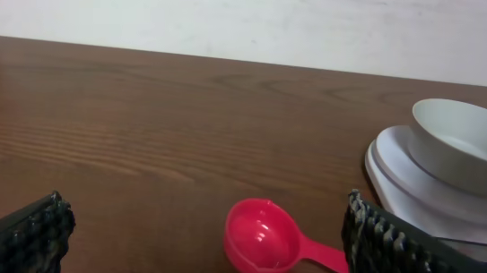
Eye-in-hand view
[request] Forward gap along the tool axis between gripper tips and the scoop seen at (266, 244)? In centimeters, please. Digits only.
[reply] 10.4
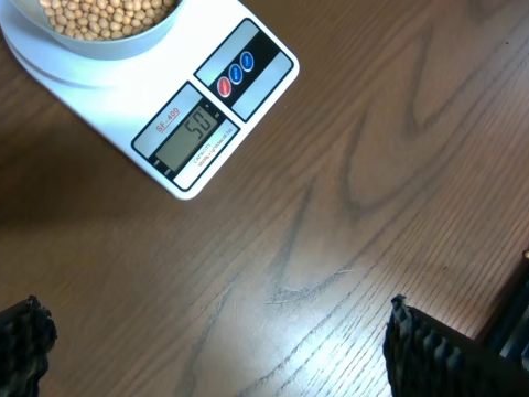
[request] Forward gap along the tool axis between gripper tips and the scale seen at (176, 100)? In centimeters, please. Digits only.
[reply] 20.6
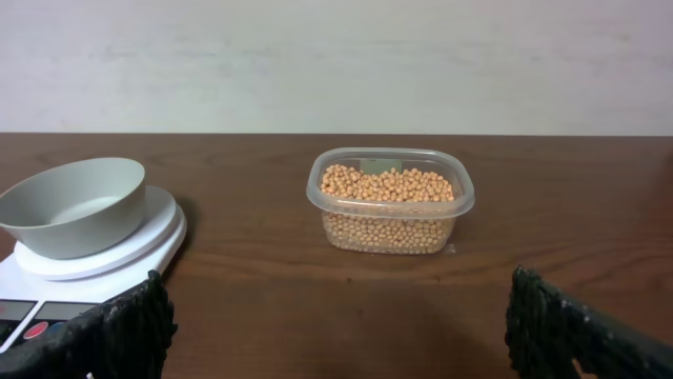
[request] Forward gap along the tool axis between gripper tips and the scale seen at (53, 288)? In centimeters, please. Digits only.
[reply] 15.5
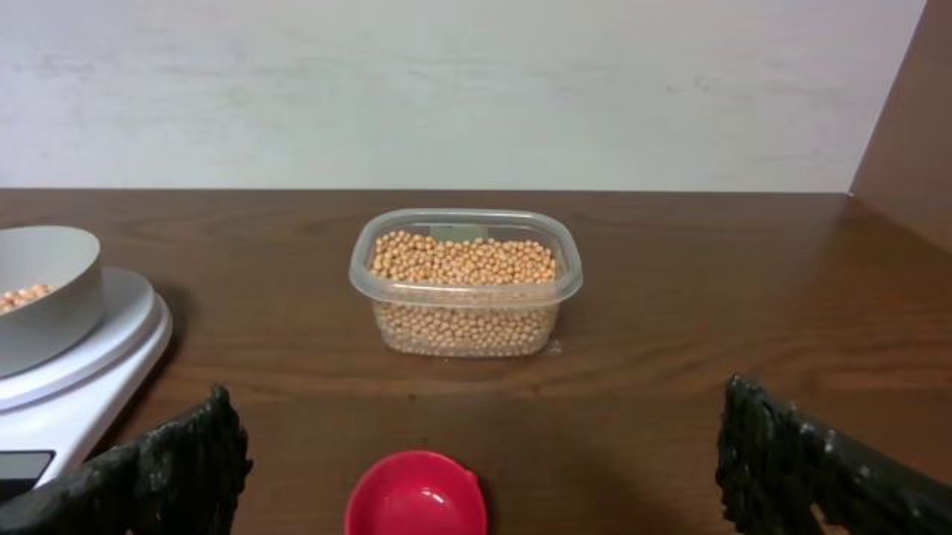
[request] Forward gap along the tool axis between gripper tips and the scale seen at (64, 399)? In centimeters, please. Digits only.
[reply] 14.9
